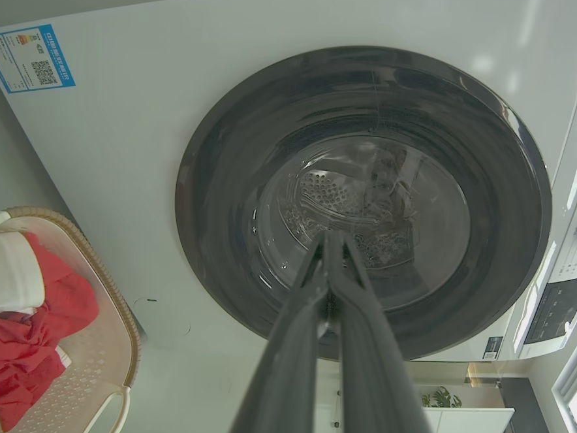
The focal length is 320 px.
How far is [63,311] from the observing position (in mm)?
406

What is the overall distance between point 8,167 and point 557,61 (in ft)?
2.321

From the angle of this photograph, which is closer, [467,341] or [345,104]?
[345,104]

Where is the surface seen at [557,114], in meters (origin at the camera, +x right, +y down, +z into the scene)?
(0.293, -0.113, 0.314)

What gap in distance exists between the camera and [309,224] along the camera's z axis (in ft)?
1.627

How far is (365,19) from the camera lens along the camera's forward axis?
0.326m

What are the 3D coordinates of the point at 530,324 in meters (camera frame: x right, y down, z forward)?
(0.392, 0.174, 0.460)

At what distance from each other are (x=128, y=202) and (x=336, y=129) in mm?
325

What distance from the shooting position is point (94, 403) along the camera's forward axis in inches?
17.72

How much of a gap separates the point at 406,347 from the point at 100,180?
533mm

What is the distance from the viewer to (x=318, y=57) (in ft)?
1.101

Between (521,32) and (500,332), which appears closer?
(521,32)

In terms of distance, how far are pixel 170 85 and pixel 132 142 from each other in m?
0.099

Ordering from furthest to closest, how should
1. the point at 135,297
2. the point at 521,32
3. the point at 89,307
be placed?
the point at 135,297 > the point at 89,307 > the point at 521,32

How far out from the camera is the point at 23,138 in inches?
20.33

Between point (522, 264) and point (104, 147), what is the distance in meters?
0.571

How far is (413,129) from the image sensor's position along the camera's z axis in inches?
13.71

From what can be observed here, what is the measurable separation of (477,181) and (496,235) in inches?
3.05

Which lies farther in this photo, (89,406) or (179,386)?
(179,386)

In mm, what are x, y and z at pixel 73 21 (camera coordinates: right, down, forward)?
(-248, -226, 395)

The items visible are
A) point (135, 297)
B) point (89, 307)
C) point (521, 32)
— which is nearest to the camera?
point (521, 32)

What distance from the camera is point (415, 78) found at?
12.44 inches

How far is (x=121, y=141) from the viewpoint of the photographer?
45.3cm
